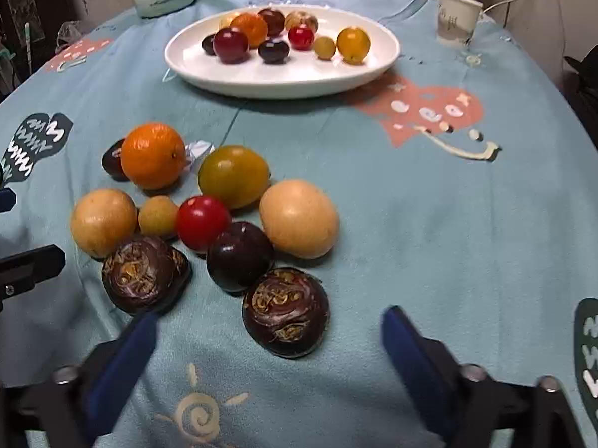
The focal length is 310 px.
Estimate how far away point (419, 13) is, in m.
0.424
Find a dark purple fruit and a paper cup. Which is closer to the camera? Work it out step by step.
Dark purple fruit: pixel (239, 255), depth ≈ 14.4 cm
Paper cup: pixel (459, 13), depth ≈ 28.9 cm
Comparison: 14.4 < 28.9
Closer to the camera: dark purple fruit
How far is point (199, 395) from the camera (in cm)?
12.8
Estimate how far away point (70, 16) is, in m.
1.078
